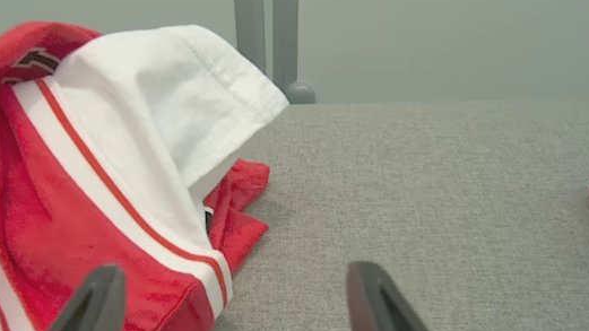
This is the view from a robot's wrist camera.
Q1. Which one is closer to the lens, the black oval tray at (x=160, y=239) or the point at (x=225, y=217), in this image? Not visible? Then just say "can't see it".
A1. can't see it

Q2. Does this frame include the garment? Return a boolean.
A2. true

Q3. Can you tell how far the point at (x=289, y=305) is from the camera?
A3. 253 mm

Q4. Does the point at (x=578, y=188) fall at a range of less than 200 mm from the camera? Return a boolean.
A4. false

